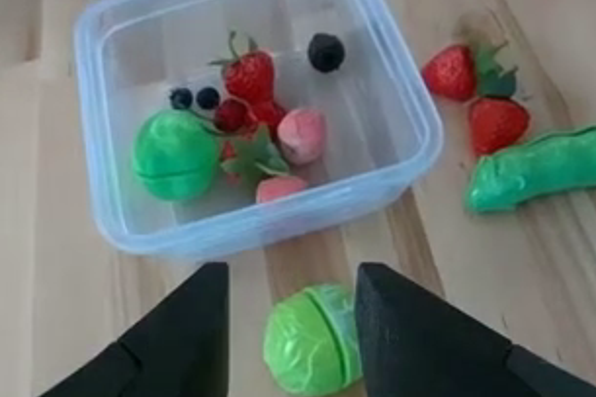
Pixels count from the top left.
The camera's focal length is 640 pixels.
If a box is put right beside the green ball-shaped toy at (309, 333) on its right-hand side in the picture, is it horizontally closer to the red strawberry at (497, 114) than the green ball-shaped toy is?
yes
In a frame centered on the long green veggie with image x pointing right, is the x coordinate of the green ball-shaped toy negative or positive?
negative
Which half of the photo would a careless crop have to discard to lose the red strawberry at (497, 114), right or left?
right
